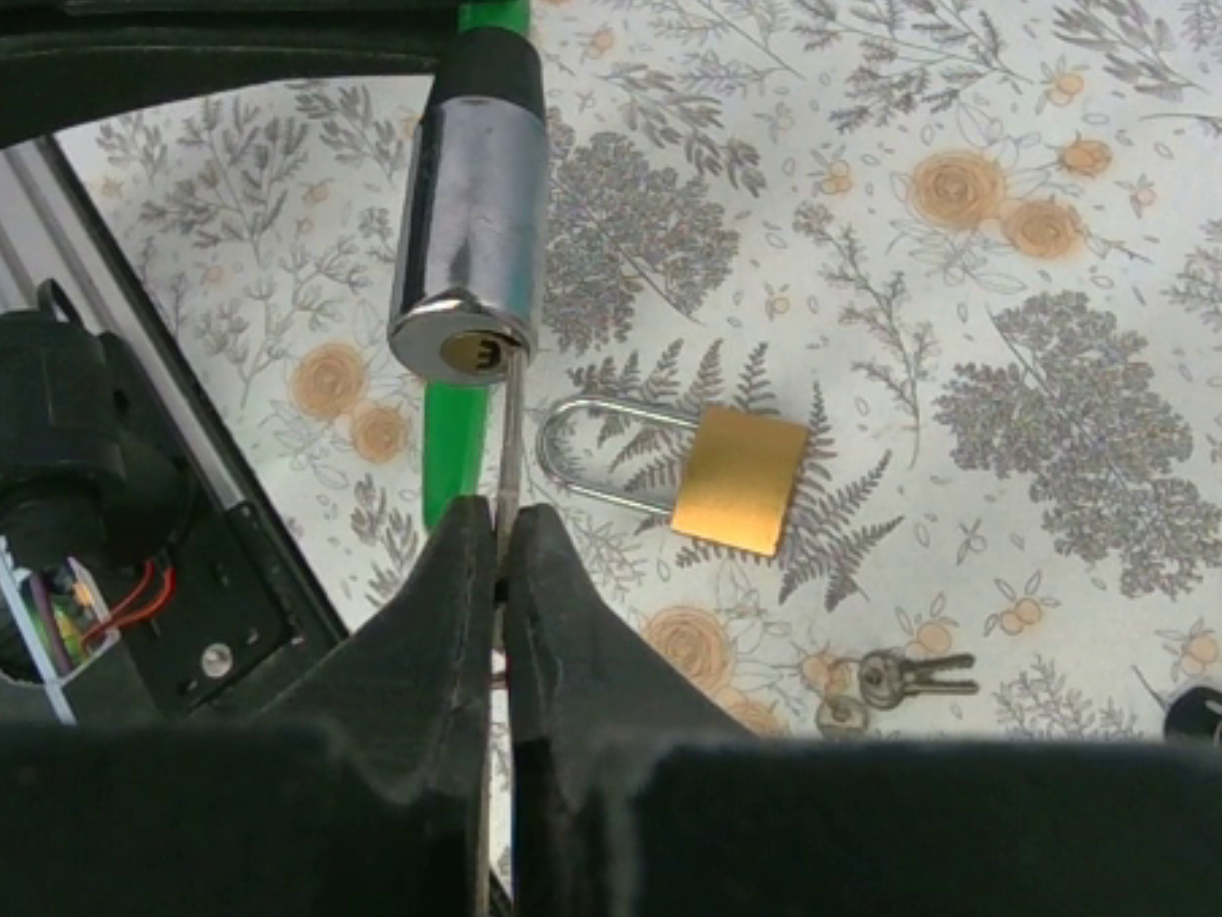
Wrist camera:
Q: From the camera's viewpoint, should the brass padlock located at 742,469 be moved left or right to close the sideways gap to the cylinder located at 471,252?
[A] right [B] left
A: B
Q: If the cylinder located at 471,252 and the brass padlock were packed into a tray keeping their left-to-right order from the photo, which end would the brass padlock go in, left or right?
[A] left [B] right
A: B
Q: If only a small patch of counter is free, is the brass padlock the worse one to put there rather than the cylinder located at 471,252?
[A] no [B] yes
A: B
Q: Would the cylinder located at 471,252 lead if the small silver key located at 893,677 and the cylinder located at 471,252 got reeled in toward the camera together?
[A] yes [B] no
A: A
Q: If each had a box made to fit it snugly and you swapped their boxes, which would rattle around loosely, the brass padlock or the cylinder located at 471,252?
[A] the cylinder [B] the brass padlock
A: A
